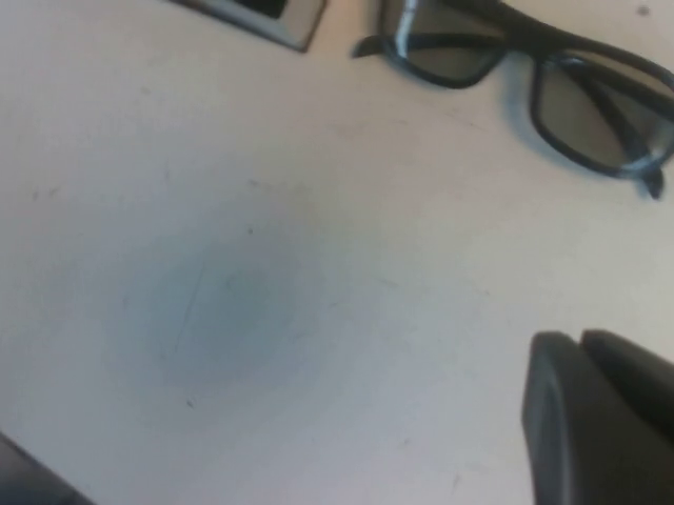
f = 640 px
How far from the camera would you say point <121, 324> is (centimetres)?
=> Around 32.3 centimeters
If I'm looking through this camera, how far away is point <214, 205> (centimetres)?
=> Around 31.4 centimeters
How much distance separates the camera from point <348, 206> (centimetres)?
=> Around 29.9 centimeters
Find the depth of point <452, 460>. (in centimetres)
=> Around 28.4 centimeters
